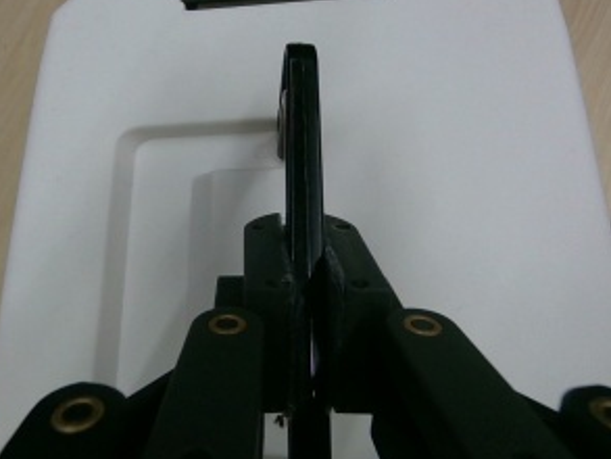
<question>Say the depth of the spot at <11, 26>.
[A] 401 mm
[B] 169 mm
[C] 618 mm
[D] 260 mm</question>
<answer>[A]</answer>
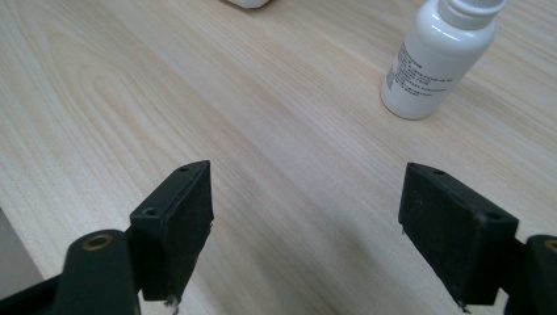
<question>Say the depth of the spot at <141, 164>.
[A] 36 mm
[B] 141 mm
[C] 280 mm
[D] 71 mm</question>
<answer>[B]</answer>
